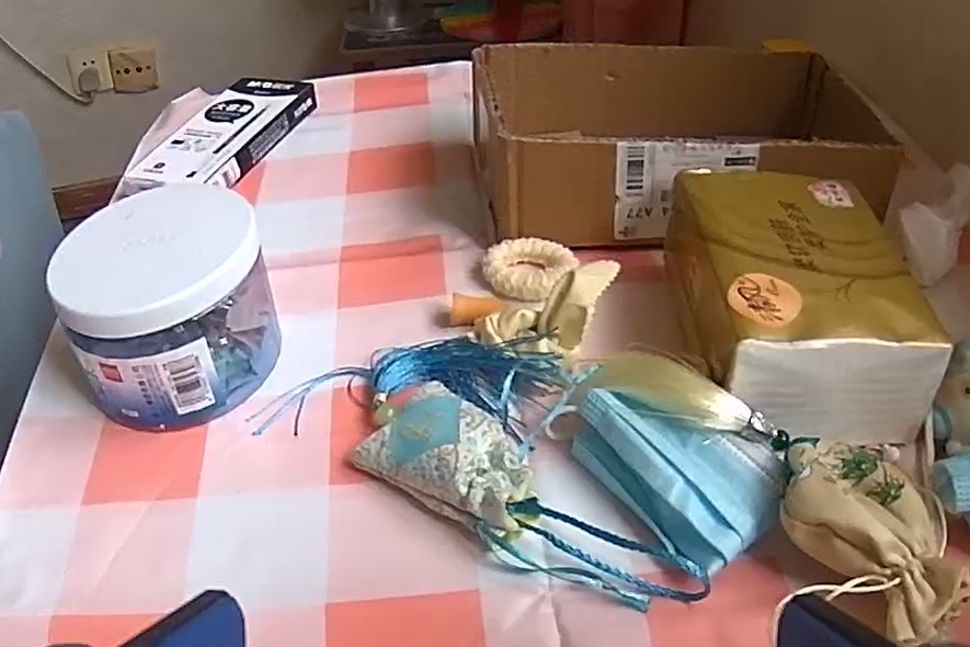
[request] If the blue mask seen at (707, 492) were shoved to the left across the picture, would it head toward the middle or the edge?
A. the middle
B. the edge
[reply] A. the middle
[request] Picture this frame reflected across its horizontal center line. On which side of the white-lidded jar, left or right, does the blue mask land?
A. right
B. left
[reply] A. right
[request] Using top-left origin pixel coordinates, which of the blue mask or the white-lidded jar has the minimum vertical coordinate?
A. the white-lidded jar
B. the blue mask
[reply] A. the white-lidded jar
